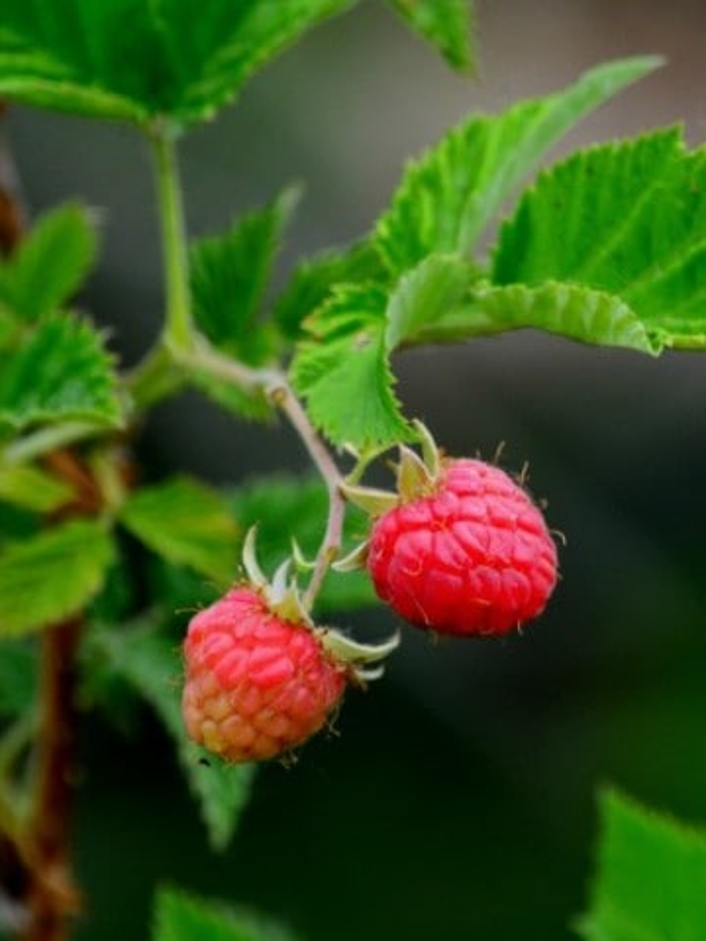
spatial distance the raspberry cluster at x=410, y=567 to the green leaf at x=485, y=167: 4.9 centimetres.
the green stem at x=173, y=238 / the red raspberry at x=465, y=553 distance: 6.0 centimetres.
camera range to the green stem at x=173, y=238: 31.2 centimetres.
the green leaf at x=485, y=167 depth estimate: 29.5 centimetres.
